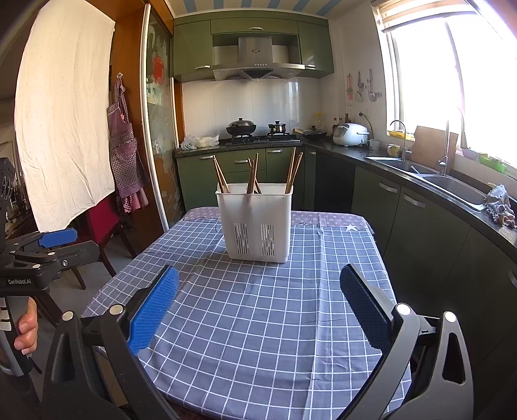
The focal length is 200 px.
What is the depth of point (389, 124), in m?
1.275
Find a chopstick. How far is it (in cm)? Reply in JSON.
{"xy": [288, 188], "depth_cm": 37.4}
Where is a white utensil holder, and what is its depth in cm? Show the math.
Position in the image: (255, 222)
Opposite edges: (221, 222), (290, 222)
Span in pixels = 290 - 221 = 69 px
Real span ≈ 13.4 cm
Depth = focal length * real span / span in pixels = 200 * 13.4 / 69 = 38.8 cm
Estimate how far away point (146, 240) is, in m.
1.492
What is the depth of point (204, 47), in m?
1.437
